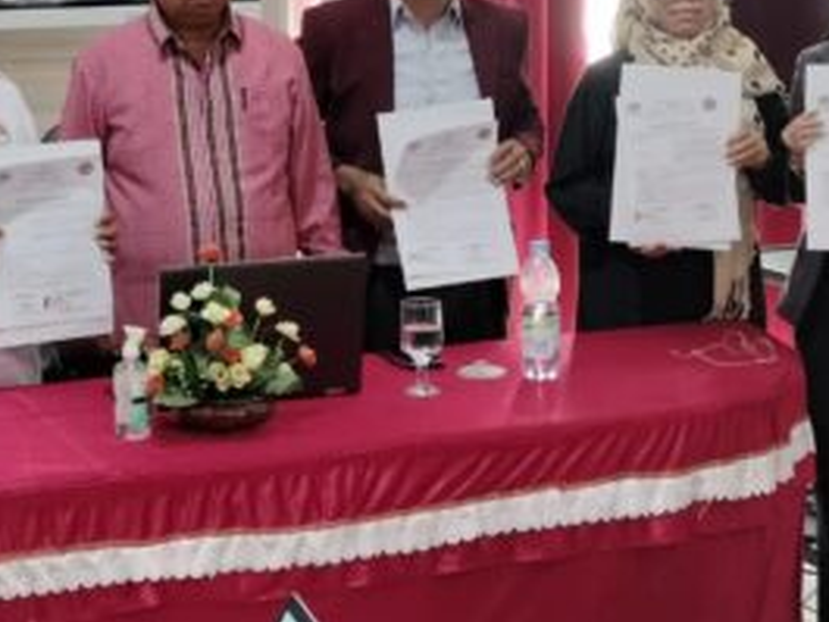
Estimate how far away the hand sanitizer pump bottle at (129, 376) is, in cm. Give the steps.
Endpoints: (128, 325), (133, 440)
True size ≈ 17.7 cm
Size in the image = √((133 - 128)² + (440 - 325)²) = 115 px
Focal length ≈ 1570 px
Depth = focal length × true size / size in the image = 1570 × 17.7 / 115 = 241.6 cm
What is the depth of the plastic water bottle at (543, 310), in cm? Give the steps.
Endpoints: (540, 238), (539, 382)
True size ≈ 24.7 cm
Size in the image = √((540 - 539)² + (382 - 238)²) = 144 px
Depth = focal length × true size / size in the image = 1570 × 24.7 / 144 = 269.3 cm
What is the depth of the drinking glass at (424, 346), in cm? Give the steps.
Endpoints: (422, 295), (422, 397)
True size ≈ 18.0 cm
Size in the image = 397 - 295 = 102 px
Depth = focal length × true size / size in the image = 1570 × 18.0 / 102 = 277.1 cm
